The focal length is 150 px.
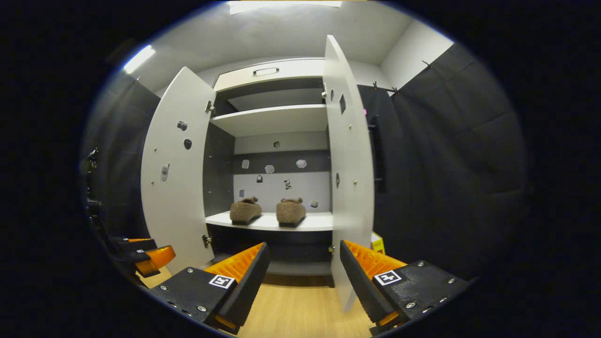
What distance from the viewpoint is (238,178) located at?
2.346 ft

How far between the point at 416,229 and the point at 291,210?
2.705ft

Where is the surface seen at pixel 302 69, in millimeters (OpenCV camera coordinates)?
(3, -467, 467)

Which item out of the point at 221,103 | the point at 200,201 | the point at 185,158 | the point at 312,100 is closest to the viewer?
the point at 185,158

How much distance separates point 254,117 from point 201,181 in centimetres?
33.6

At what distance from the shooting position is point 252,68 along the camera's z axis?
0.487 metres

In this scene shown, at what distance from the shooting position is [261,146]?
0.717m

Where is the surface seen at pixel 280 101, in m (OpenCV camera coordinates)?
(-0.101, -0.392, 0.646)

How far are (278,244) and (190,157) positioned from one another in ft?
1.899

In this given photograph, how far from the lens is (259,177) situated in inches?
27.88

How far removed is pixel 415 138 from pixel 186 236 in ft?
4.137

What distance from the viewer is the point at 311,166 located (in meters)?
0.693

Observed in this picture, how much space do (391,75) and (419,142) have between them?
4.992ft

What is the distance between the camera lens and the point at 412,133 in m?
0.757

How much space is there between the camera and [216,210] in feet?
1.814

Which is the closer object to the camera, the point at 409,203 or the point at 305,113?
the point at 305,113

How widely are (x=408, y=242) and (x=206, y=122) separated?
51.81 inches

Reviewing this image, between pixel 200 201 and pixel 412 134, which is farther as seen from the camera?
pixel 412 134

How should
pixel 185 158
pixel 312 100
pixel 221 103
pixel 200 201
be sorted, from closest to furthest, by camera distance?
pixel 185 158, pixel 200 201, pixel 221 103, pixel 312 100

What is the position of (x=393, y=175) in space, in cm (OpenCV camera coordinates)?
(57.8, 2.3, 81.2)

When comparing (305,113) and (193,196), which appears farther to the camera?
(305,113)

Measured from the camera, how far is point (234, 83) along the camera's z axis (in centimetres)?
47.7

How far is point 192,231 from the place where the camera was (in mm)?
368
